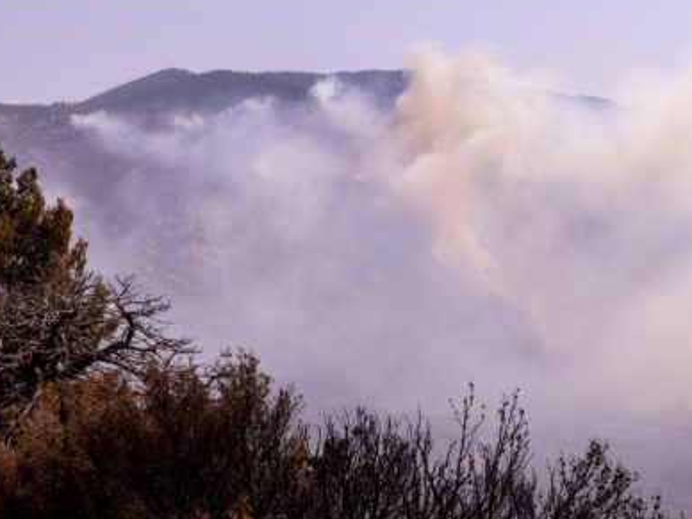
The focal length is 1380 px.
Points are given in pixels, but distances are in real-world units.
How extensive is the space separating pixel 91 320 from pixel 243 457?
21648mm

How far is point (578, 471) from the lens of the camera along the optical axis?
16872 mm

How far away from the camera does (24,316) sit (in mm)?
38602

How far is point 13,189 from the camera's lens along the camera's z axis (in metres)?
50.6

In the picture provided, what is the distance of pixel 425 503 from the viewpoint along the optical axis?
56.4 feet

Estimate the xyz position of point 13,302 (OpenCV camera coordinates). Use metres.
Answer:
(-9.82, 1.29, 40.89)

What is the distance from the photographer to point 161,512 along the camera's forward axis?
18.7m

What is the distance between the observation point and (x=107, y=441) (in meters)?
22.8

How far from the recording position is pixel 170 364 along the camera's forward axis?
109 feet

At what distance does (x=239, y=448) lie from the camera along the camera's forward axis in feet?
63.0

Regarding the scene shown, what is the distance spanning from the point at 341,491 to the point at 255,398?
5.24 metres

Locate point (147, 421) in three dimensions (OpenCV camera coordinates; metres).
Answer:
(-3.41, 2.80, 23.61)

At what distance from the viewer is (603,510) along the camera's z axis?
55.6 ft

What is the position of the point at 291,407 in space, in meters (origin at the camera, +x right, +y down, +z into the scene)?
(-0.88, 2.40, 22.14)
